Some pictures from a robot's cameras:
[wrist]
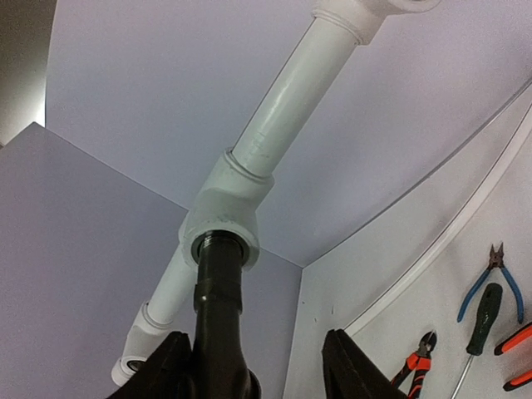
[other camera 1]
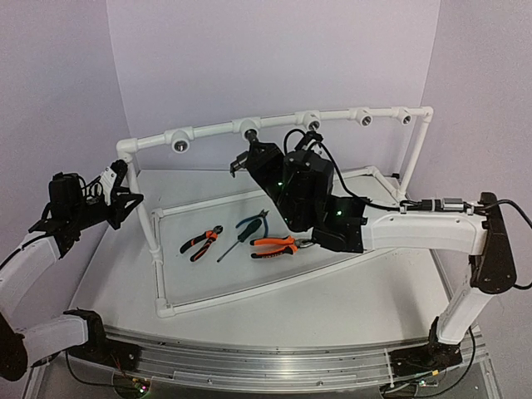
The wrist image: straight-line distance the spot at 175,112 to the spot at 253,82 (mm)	192
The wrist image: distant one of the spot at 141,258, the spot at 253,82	spot at 141,258
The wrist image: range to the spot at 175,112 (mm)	588
